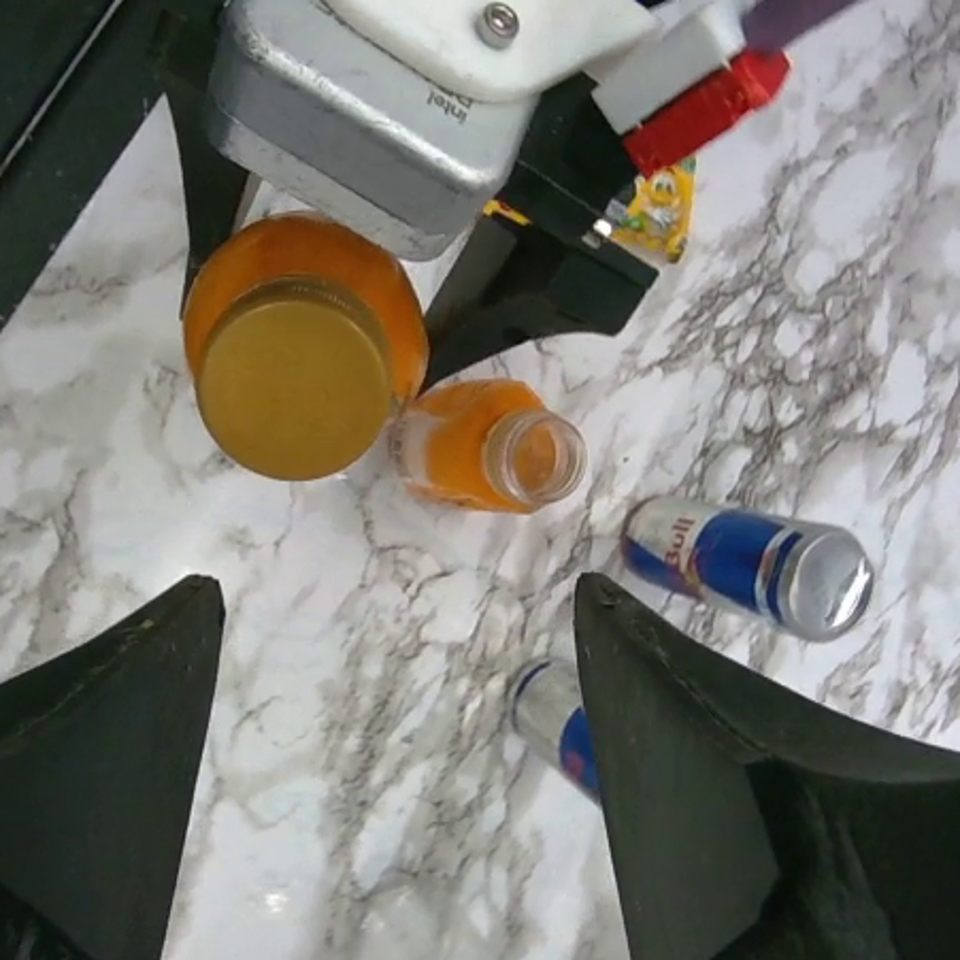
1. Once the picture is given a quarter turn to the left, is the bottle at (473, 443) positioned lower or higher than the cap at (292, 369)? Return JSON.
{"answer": "higher"}
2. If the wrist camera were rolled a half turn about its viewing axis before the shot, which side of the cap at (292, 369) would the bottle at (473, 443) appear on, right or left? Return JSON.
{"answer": "left"}
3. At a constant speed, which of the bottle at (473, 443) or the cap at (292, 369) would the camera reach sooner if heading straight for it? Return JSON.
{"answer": "the cap"}
